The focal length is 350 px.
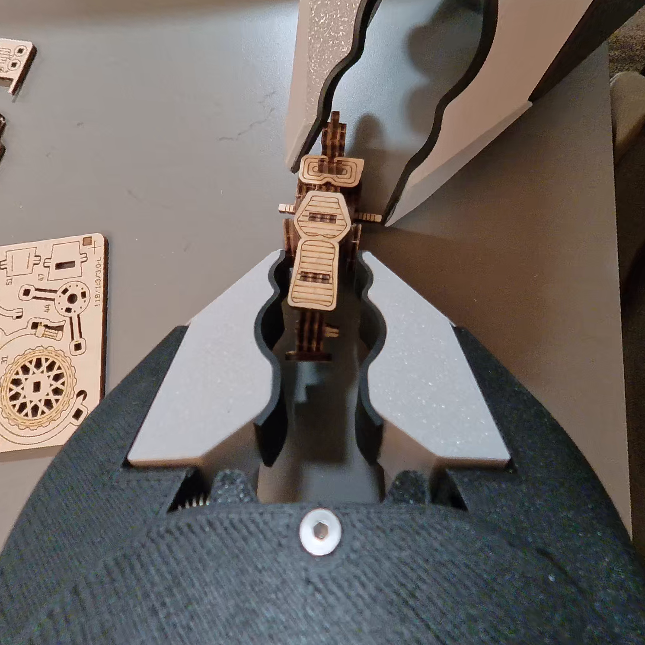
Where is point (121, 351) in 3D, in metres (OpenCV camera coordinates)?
(-0.087, 0.012, 0.154)

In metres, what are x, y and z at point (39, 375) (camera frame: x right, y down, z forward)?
(-0.120, 0.022, 0.152)

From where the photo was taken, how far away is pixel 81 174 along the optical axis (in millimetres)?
167

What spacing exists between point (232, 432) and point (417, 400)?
0.04 meters

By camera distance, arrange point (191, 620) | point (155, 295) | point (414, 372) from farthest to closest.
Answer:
point (155, 295), point (414, 372), point (191, 620)

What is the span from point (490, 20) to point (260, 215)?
10.8cm

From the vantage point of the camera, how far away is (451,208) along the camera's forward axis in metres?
0.15

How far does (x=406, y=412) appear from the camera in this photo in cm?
7.4

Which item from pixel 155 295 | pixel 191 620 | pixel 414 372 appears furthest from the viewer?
pixel 155 295

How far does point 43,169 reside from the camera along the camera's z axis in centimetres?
16.8

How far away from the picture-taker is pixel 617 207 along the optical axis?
18.2cm

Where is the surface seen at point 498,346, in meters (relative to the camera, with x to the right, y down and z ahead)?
(0.072, 0.009, 0.143)

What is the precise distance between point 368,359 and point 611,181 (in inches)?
5.74

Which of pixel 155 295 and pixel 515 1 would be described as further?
pixel 155 295

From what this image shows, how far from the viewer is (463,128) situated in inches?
4.39

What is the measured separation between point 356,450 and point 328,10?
0.501 feet

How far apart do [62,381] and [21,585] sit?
121 mm

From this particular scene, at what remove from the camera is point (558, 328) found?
0.14 metres

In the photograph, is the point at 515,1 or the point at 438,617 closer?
the point at 438,617

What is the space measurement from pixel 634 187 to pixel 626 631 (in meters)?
0.22

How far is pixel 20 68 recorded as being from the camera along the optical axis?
0.17 meters

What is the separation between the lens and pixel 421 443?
0.07 m
